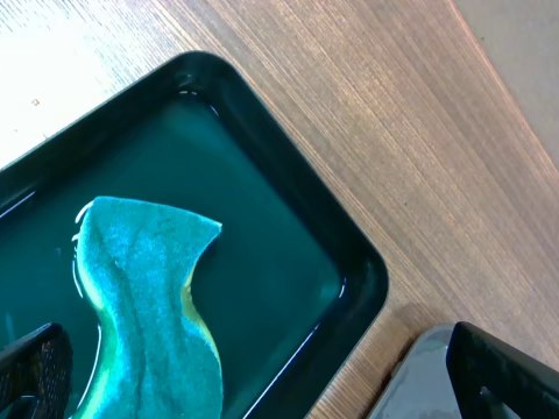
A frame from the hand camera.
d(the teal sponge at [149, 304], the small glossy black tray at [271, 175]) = 4.4 inches
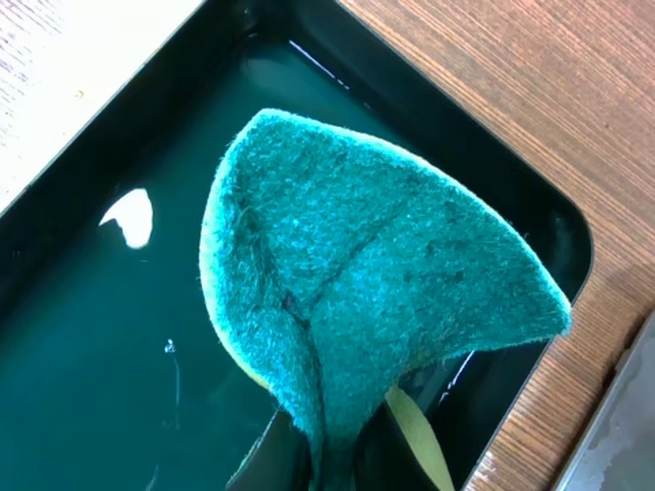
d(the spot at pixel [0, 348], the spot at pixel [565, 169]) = 10.8 inches
